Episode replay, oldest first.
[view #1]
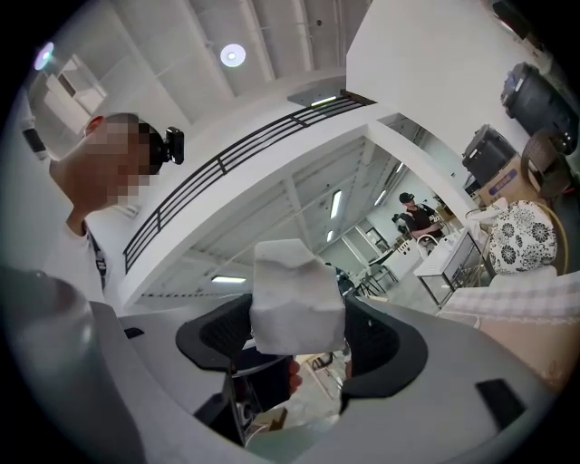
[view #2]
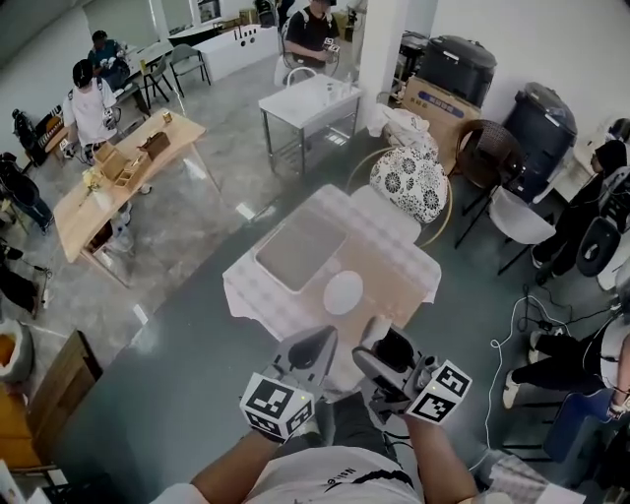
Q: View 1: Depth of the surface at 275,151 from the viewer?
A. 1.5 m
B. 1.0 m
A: A
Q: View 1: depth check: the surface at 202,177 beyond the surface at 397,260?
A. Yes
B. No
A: B
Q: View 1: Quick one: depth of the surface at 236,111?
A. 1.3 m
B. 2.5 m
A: B
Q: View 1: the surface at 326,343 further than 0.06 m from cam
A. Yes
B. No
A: A
